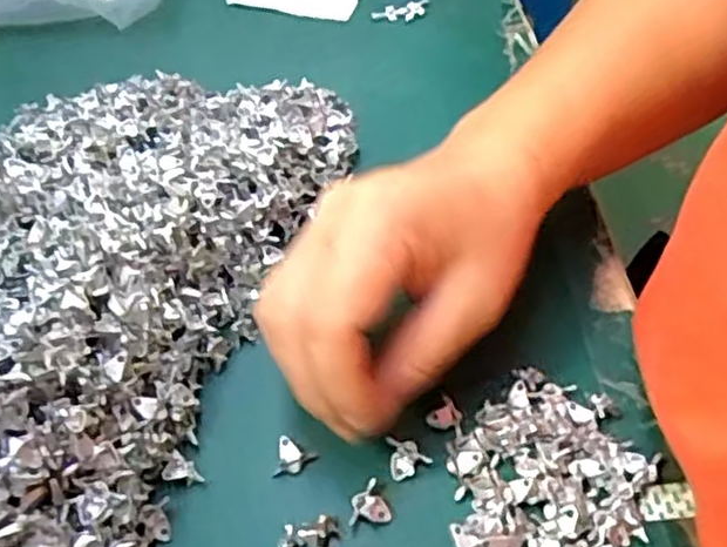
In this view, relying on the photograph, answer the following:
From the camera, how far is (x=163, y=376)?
11.80 inches

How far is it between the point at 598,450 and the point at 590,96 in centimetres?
13.1

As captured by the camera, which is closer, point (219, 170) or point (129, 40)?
point (219, 170)

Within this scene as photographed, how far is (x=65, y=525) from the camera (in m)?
0.26

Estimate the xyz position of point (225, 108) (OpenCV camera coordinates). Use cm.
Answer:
(-7.0, -8.4, 39.2)

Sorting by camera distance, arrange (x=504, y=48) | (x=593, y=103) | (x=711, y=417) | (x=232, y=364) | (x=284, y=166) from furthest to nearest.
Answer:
(x=504, y=48), (x=284, y=166), (x=232, y=364), (x=593, y=103), (x=711, y=417)

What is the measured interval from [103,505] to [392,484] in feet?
0.33

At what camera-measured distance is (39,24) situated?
1.510ft

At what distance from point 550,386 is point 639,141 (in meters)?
0.11

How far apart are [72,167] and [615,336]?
0.24 meters

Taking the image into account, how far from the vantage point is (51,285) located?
0.28m

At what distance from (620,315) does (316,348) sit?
147 mm

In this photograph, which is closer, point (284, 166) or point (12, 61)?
point (284, 166)

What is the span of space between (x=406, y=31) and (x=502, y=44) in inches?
2.20

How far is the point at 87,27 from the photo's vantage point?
45.7cm

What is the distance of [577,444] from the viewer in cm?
28.4

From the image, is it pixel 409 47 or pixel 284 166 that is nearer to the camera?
pixel 284 166

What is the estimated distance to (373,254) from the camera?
0.776ft

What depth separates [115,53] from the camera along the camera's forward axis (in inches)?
17.44

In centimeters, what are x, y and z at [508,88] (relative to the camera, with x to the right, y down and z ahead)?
(6.0, -7.6, 31.8)

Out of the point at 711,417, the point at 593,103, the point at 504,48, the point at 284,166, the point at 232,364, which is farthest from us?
the point at 504,48

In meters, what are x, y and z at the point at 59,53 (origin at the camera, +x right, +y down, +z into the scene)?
(-0.180, -0.130, 0.453)

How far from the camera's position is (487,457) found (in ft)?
0.94
